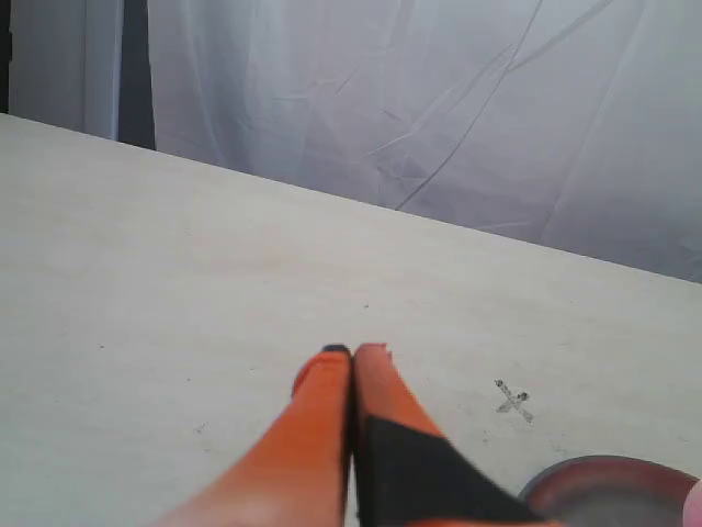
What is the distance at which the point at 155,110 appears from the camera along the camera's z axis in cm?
86.7

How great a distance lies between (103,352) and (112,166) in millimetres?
317

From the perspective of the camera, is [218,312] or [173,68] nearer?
[218,312]

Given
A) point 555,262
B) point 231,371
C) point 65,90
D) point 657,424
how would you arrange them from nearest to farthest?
point 231,371, point 657,424, point 555,262, point 65,90

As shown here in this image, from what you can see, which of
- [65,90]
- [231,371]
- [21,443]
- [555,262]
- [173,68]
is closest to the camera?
[21,443]

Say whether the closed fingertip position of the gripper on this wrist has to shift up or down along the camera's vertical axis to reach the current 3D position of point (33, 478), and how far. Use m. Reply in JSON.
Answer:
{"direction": "down", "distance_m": 0.095}

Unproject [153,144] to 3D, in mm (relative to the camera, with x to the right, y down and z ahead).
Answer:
(-327, -158, 905)

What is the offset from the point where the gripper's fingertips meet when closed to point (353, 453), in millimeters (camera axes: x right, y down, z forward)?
(-1, 9, -15)

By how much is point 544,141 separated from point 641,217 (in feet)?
0.693

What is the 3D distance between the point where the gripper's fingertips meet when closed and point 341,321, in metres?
0.362

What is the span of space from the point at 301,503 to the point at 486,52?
79.4 centimetres

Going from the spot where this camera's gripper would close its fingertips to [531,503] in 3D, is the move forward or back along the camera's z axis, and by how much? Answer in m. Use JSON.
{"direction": "forward", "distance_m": 0.216}

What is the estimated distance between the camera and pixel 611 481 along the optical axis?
36.9 centimetres

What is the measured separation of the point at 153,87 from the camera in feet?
2.787

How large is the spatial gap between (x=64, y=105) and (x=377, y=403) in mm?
1171

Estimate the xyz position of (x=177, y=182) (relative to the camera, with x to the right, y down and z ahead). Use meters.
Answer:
(-0.202, -0.066, 0.635)

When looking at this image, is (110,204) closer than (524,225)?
Yes

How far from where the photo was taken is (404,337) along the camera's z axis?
48.2cm

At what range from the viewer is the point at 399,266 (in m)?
0.595

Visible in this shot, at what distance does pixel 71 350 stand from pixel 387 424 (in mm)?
353

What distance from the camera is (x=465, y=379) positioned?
0.452 meters

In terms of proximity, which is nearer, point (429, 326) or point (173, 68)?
point (429, 326)

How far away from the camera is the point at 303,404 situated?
8.8 centimetres

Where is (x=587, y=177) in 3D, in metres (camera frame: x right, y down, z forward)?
(0.372, -0.097, 0.849)

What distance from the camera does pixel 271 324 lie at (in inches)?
17.71

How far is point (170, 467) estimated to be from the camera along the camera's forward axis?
1.033 feet

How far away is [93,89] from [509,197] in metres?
0.810
